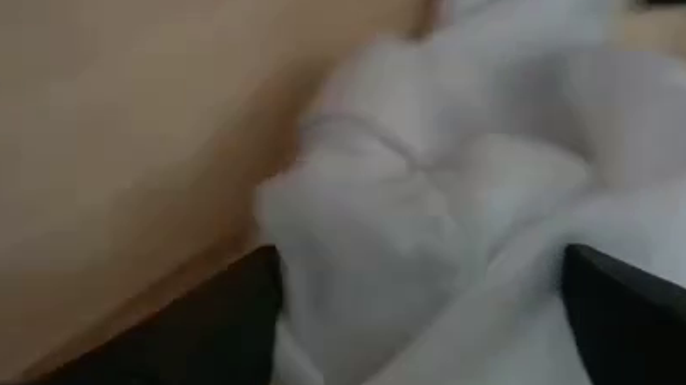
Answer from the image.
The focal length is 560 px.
direct distance the surface at (170, 141)–the surface at (82, 207):
2.4 centimetres.
camera-to-surface at (212, 216) distance:
13.9 centimetres.
depth at the surface at (170, 141):
13.2 centimetres.
closer to camera (the surface at (396, 356) vs the surface at (247, 281)):
The surface at (247, 281).
